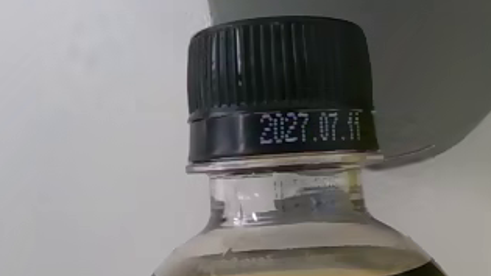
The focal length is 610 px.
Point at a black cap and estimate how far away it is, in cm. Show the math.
Pixel: (254, 84)
Opposite edges: (189, 94), (371, 81)
Size in the image = √((371 - 189)² + (94 - 81)²) = 182 px
Actual size ≈ 3.2 cm
Distance = focal length · actual size / size in the image = 610 · 3.2 / 182 = 10.7 cm
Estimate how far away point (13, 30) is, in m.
0.33
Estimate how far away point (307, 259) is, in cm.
9.7
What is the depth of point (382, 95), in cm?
24.5
